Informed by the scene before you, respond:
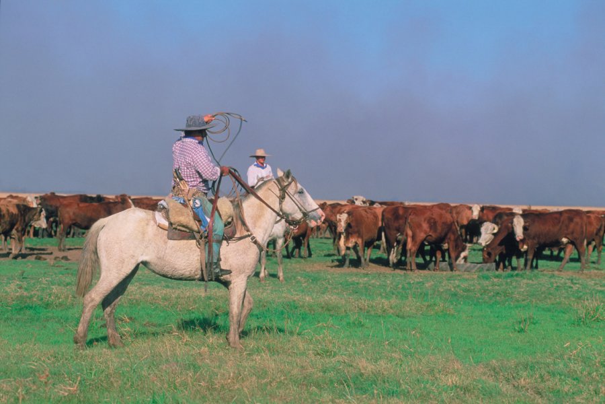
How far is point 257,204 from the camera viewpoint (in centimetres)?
848

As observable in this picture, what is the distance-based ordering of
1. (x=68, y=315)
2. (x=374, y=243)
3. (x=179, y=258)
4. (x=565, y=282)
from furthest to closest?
(x=374, y=243) > (x=565, y=282) > (x=68, y=315) > (x=179, y=258)

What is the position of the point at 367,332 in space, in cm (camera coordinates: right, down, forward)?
(97, 195, 920)

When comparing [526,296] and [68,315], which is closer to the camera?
[68,315]

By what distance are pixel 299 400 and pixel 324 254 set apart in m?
22.1

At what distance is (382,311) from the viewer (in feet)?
37.0

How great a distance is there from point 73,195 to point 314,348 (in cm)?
4062

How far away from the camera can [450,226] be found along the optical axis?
875 inches

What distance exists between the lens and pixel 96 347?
7.89m

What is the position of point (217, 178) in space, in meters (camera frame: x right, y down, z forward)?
(-1.11, -0.31, 8.07)

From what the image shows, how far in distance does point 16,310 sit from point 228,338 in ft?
16.0

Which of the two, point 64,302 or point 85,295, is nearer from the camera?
point 85,295

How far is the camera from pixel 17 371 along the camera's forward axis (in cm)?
639

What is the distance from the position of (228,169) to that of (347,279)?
9.88 meters

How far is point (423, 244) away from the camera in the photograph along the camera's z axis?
2328 cm

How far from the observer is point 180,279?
817 centimetres

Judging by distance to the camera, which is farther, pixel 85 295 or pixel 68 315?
pixel 68 315

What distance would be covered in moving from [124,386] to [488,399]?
3.50 m

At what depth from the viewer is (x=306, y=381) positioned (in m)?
6.29

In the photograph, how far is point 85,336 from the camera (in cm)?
764

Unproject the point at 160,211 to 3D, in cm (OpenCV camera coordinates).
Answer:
(-182, 13, 792)

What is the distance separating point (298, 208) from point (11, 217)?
18404 millimetres

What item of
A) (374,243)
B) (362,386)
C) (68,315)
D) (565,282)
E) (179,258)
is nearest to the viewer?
(362,386)
